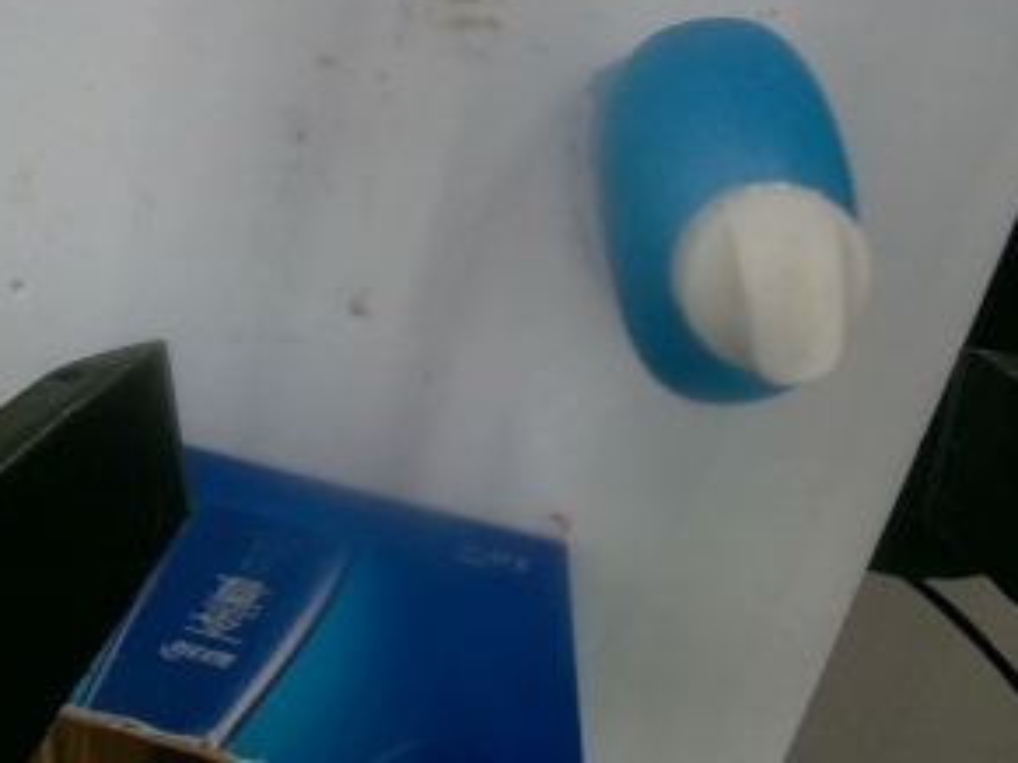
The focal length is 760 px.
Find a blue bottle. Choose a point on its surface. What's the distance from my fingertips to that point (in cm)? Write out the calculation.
Where the fingertips would meet: pixel (544, 394), depth ≈ 11.4 cm
Blue bottle: pixel (732, 243), depth ≈ 12.9 cm
Ahead = object depth − fingertip depth = 12.9 − 11.4 = 1.5 cm
Right of the fingertips ≈ 3.3 cm
Down from the fingertips ≈ -2.5 cm
Total distance = √(ahead² + right² + down²) = √(1.5² + 3.3² + (-2.5)²) = 4.4 cm
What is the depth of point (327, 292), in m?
0.332
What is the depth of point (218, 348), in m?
0.342
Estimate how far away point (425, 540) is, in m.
0.329
